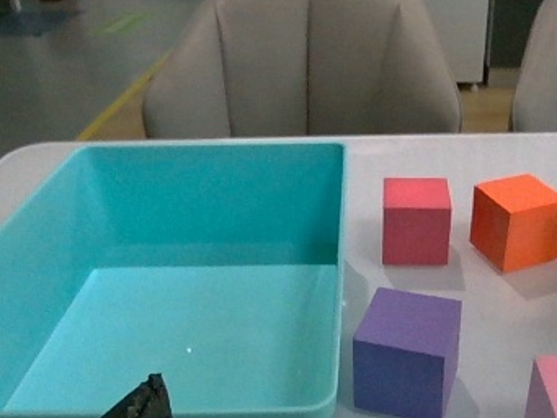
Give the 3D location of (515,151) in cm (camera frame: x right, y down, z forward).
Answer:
(29.5, -7.3, 78.6)

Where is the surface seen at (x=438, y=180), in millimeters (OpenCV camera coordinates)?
(144, -26, 576)

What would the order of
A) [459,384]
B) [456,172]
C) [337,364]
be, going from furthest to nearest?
[456,172] > [459,384] > [337,364]

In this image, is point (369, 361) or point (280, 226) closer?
point (369, 361)

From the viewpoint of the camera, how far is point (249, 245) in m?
0.612

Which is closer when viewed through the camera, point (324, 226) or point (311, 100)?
point (324, 226)

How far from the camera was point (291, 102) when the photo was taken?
3.475 ft

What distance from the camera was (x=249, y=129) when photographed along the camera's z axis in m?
1.065

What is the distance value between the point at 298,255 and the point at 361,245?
0.209ft

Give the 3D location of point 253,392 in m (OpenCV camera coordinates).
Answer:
(-0.016, 0.126, 0.448)

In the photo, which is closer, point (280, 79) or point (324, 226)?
point (324, 226)

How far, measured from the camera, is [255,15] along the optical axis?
103.4cm

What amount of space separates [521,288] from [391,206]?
131mm

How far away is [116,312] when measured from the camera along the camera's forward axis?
545 millimetres

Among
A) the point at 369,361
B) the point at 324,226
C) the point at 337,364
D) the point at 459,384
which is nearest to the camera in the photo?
the point at 337,364

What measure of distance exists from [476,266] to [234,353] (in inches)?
9.05

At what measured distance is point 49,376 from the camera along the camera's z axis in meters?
0.483

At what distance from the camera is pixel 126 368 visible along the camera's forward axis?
48.4 centimetres

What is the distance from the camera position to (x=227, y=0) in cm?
103.8

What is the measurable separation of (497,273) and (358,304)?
129mm

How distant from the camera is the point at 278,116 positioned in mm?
1063

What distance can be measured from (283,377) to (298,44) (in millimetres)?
695

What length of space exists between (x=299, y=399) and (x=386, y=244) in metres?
0.177
